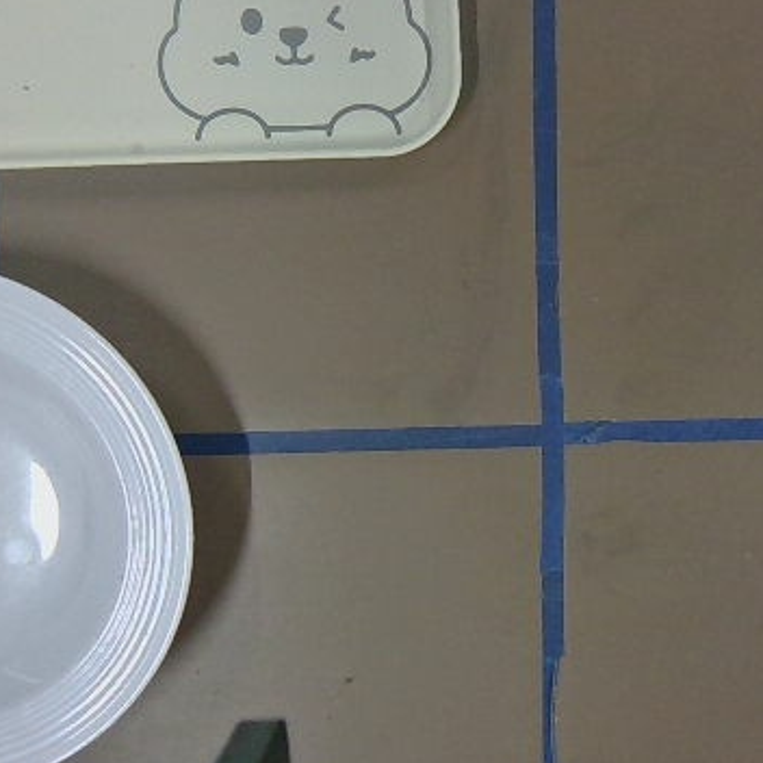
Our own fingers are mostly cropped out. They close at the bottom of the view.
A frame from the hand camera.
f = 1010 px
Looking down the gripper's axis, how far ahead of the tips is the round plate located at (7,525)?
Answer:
about 28.5 cm
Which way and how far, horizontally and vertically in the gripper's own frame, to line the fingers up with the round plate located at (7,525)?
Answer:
left by 23.9 cm, down by 4.2 cm
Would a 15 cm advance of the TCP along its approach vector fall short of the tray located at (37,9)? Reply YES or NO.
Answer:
YES
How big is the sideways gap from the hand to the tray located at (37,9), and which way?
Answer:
left by 21.7 cm
